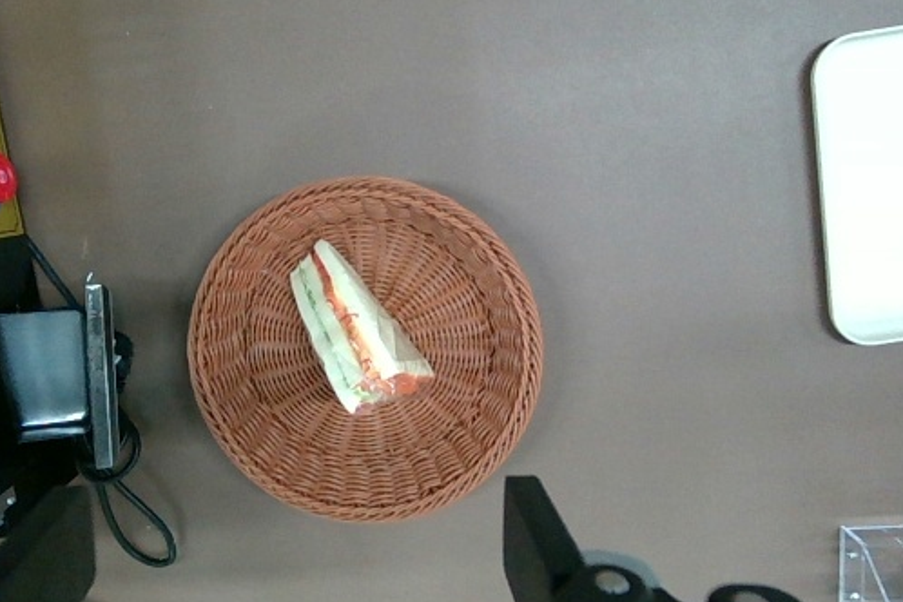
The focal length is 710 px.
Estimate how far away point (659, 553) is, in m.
0.647
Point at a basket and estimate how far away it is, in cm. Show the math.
Location: (249, 412)
Edges: (197, 397), (533, 301)
Size in pixels = √((533 − 197)² + (397 − 301)²) = 349 px
Actual size ≈ 29.1 cm
Distance from the camera = focal length × actual size / size in pixels = 710 × 29.1 / 349 = 59.2 cm
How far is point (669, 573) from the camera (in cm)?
64.9
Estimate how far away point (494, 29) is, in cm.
59.1
